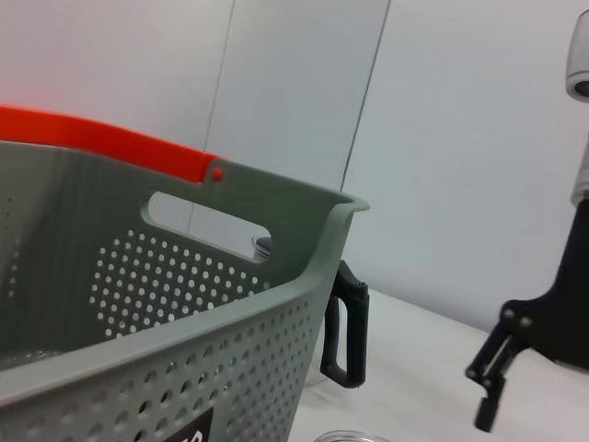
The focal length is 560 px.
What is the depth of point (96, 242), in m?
0.432
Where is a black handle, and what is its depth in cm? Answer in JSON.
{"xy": [348, 289], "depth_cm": 48.2}
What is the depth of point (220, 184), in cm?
39.8
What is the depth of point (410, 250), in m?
0.907
